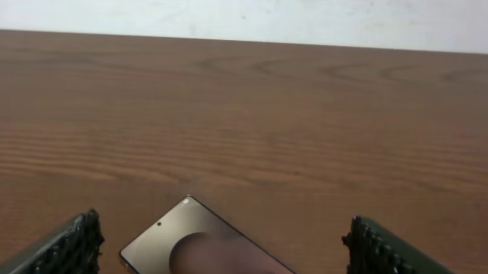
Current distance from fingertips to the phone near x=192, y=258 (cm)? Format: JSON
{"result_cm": 17.2}
